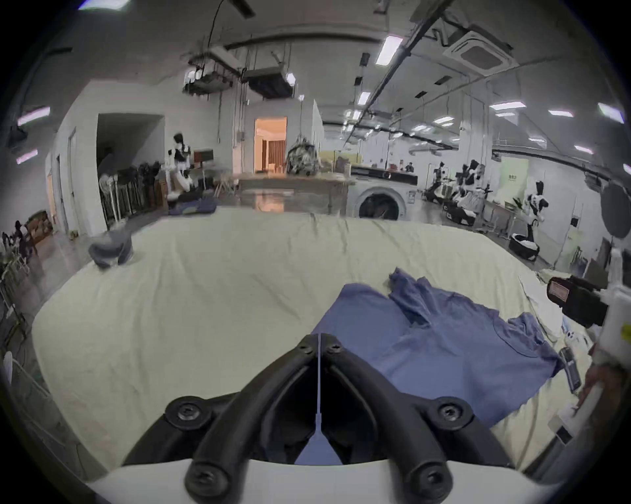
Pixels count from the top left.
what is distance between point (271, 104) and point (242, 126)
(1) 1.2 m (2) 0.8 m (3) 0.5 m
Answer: (1)
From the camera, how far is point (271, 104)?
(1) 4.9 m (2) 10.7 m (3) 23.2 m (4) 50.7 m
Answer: (1)
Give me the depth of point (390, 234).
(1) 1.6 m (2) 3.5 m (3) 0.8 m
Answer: (3)
